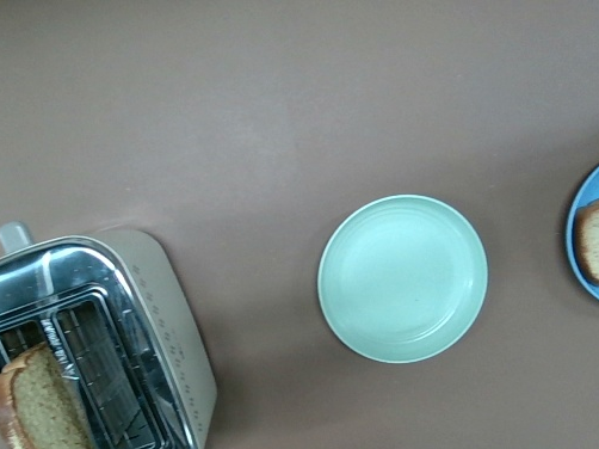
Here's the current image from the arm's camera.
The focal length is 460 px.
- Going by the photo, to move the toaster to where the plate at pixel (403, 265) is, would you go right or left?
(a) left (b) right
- b
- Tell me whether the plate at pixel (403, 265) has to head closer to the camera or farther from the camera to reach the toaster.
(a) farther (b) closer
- b
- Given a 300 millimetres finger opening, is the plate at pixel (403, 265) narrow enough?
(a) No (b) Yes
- b
